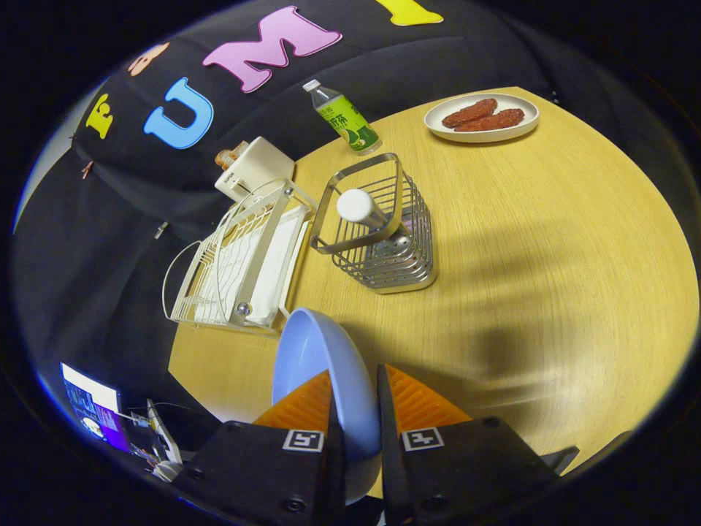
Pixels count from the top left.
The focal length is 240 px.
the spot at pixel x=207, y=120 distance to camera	0.540 m
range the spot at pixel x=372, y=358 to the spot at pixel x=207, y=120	0.884 m
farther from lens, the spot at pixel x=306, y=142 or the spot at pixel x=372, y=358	the spot at pixel x=306, y=142
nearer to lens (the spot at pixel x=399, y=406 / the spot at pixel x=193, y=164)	the spot at pixel x=399, y=406
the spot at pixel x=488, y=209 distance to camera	0.209 m
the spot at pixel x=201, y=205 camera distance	0.916 m
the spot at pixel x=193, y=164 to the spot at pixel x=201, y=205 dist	0.263 m
